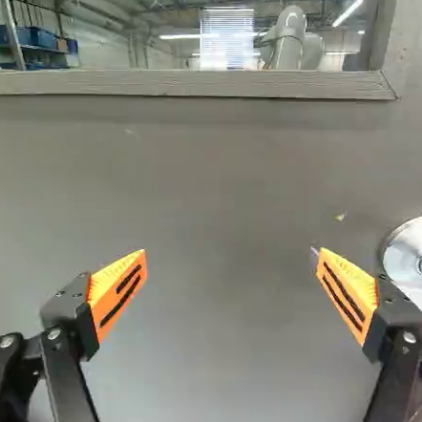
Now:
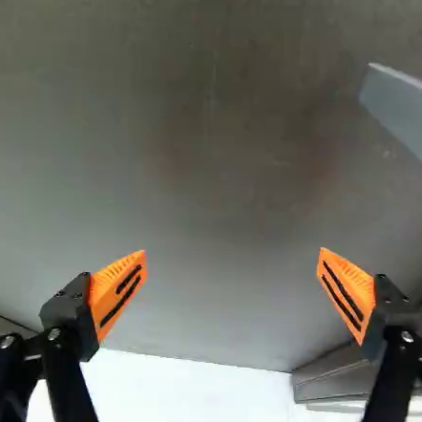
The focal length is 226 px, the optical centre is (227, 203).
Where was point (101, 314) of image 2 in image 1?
on the gripper
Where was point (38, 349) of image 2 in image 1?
on the gripper
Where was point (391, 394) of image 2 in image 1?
on the gripper
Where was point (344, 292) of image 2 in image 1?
on the gripper
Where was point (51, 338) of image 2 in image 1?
on the gripper
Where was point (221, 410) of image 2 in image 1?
out of view
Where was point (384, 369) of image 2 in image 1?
on the gripper
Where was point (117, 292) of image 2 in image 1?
on the gripper
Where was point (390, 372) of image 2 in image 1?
on the gripper
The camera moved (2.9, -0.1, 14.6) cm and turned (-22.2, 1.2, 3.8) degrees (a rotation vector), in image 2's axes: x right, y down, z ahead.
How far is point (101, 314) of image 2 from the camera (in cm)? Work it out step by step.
Match in image 1: it moves with the camera, so can't triangulate
Depth by eye: about 12.5 cm
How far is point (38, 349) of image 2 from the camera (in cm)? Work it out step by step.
Match in image 1: it moves with the camera, so can't triangulate
Depth by eye: about 9.9 cm
